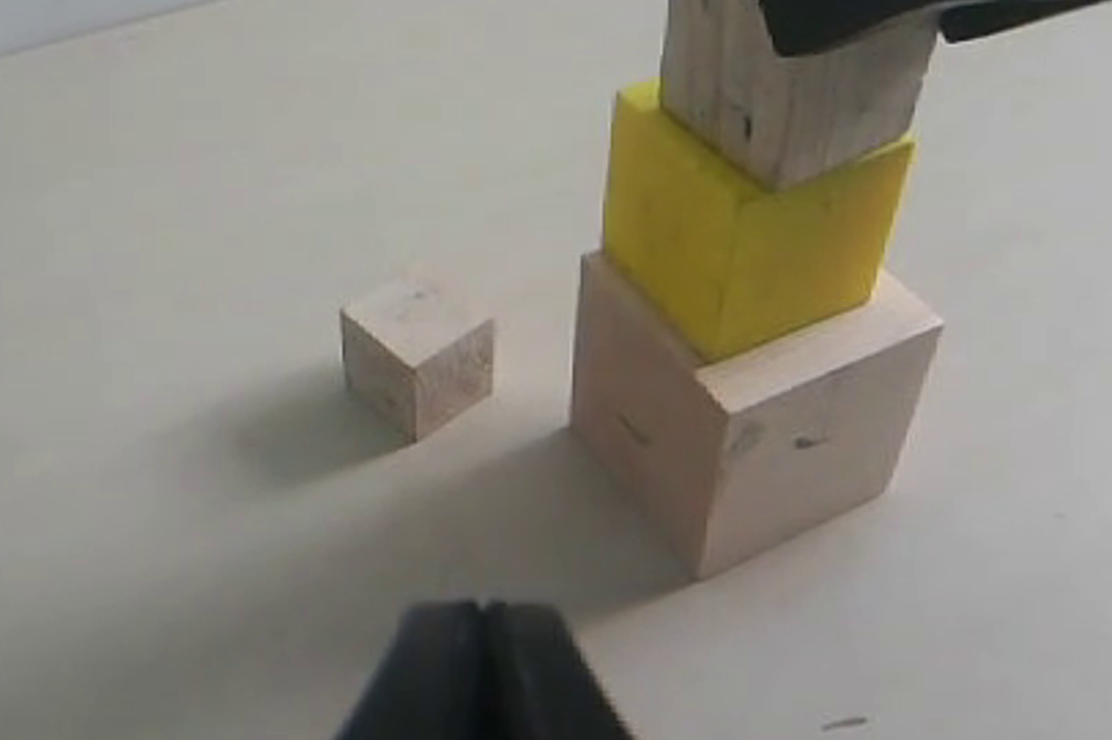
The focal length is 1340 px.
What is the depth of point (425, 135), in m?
0.61
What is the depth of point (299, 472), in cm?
46.7
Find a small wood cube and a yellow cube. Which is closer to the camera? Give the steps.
Small wood cube: pixel (420, 357), depth ≈ 45.2 cm
Yellow cube: pixel (743, 261), depth ≈ 36.6 cm
Compare the depths: 36.6 < 45.2
Closer: yellow cube
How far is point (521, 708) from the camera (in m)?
0.10
